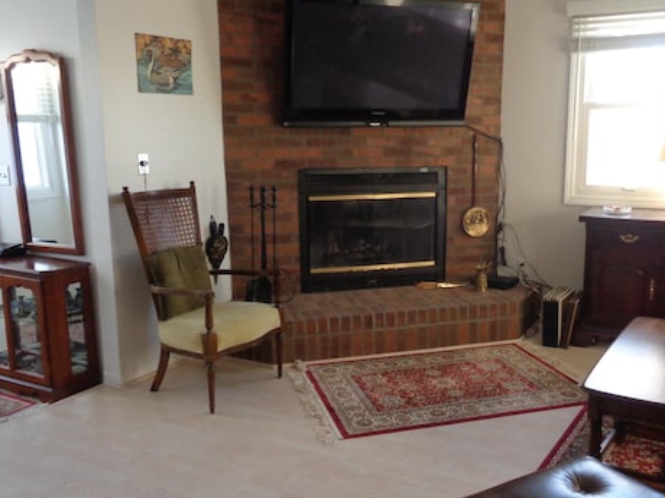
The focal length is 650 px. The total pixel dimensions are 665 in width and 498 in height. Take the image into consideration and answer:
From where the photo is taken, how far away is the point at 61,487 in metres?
2.57

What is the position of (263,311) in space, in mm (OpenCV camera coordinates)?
(-364, 333, 3515)

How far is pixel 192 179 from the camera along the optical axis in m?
3.89

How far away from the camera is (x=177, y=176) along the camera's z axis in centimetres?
379

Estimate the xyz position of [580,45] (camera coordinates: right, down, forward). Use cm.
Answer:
(162, -133, 416)

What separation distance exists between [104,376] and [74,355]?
205mm

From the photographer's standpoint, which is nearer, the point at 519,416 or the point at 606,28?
the point at 519,416

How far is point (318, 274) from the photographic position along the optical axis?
4.36 m

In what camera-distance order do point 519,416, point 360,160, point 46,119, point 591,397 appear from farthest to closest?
point 360,160 > point 46,119 > point 519,416 > point 591,397

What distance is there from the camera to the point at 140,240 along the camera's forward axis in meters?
3.39

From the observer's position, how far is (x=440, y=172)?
4.43 m

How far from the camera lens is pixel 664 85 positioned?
4.00 meters

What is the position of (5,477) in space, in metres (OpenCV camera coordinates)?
(-1.29, 0.90, 2.66)

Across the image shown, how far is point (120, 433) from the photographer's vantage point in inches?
118

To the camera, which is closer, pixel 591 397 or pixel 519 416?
pixel 591 397

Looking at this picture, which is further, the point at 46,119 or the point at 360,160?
the point at 360,160

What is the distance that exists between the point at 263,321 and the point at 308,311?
55 centimetres

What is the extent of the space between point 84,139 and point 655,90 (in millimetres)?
3410

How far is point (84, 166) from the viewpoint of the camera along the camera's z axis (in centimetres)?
348

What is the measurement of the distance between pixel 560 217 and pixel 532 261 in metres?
0.37

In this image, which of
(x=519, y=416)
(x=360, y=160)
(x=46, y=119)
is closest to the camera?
(x=519, y=416)

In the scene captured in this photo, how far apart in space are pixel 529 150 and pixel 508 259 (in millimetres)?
788

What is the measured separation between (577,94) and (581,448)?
248cm
